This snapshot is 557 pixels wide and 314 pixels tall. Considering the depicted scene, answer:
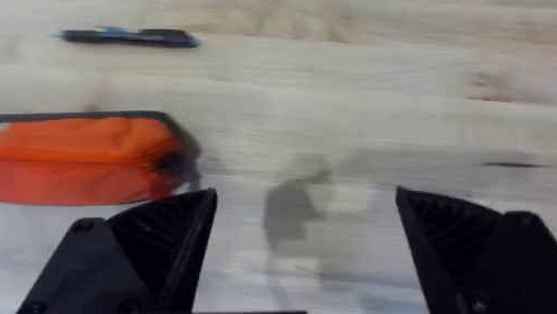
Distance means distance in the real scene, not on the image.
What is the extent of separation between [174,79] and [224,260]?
18.2 cm

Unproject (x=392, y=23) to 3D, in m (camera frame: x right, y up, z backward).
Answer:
(0.110, 0.128, -0.383)

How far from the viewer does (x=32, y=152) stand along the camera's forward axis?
1.050 ft

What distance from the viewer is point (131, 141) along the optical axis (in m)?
0.334

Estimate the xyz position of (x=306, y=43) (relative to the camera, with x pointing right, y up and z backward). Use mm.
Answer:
(28, 110, -391)

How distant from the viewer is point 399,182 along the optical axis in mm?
372

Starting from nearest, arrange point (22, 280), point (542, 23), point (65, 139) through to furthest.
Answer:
point (65, 139) < point (542, 23) < point (22, 280)

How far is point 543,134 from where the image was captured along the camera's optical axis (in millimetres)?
360

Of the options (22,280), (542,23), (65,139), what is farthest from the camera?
(22,280)

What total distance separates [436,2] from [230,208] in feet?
0.915

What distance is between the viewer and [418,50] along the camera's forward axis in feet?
1.242

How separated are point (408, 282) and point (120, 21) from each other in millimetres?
377

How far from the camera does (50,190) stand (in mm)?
345

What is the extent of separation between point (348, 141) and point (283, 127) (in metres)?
0.064

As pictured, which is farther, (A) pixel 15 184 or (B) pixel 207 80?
(B) pixel 207 80

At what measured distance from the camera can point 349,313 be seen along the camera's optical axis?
0.370 meters

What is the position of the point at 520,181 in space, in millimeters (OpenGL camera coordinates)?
(223, -22, -360)

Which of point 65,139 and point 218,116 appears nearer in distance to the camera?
point 65,139

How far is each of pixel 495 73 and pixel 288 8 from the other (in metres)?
0.207

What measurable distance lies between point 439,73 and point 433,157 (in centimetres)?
8.0

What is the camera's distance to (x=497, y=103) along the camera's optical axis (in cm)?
36.7

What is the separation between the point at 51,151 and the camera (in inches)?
12.54

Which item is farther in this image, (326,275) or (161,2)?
(161,2)
